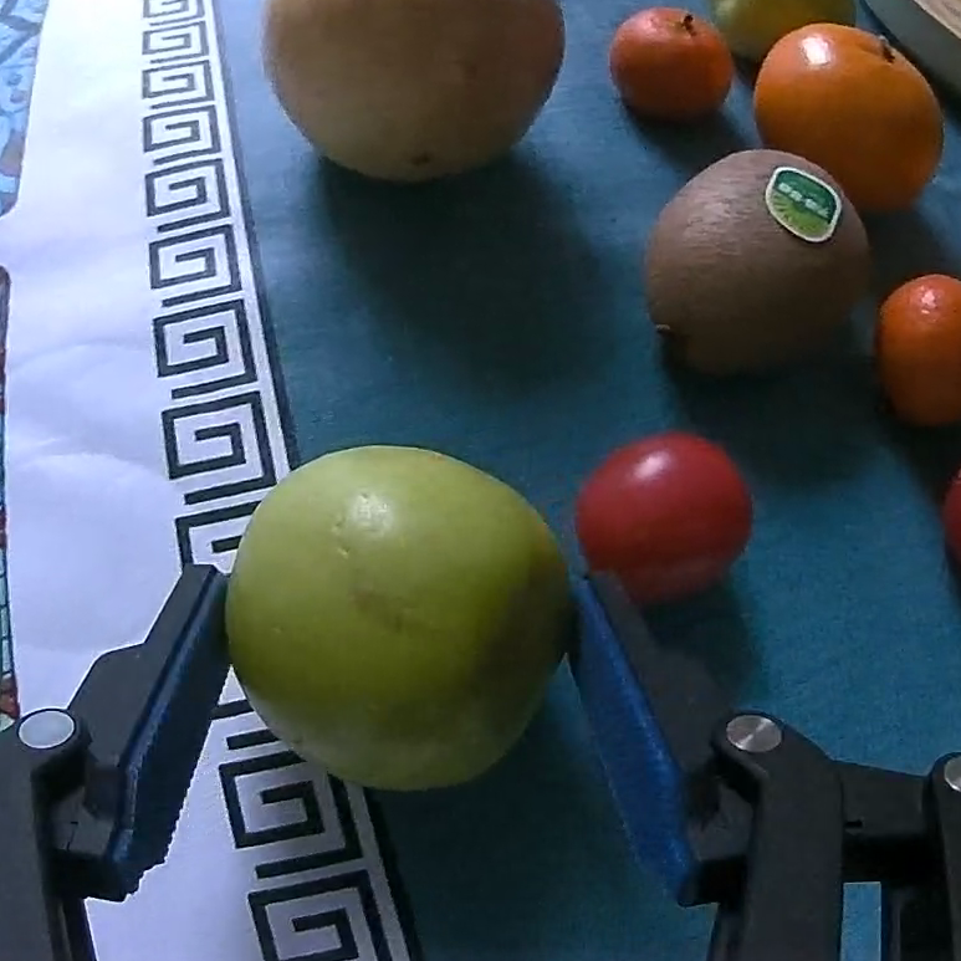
For the green apple at (397, 612), the width is 2in.
In the real scene, the red tomato at (664, 515) and the green apple at (397, 612) are separated by 2in, point to point.
Between the green apple at (397, 612) and the red tomato at (664, 515), the lens is nearest to the green apple.
